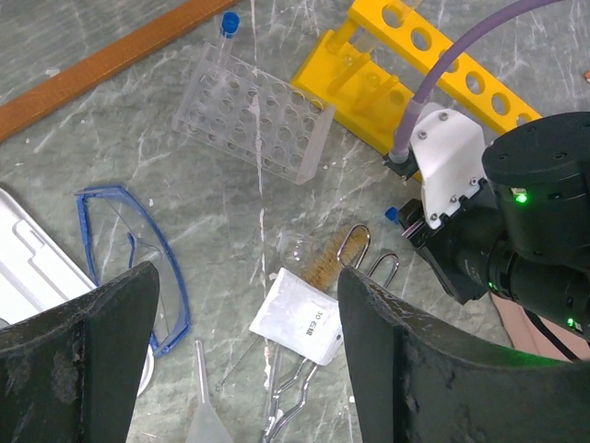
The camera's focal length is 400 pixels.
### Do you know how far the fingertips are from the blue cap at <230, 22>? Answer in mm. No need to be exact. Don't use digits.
two hundred thirty millimetres

